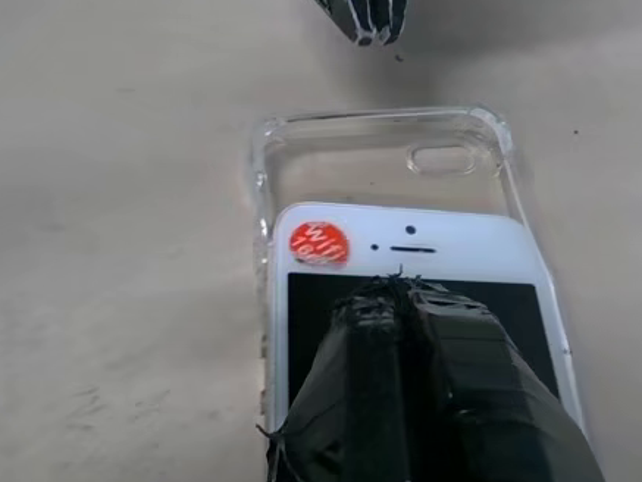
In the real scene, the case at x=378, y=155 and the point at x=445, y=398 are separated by 8.0cm, point to point.
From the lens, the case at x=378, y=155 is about 13.3cm away.
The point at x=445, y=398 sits 6.2cm from the camera.
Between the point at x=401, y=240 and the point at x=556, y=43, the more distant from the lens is the point at x=556, y=43.
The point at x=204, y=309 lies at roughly 11.3cm from the camera.
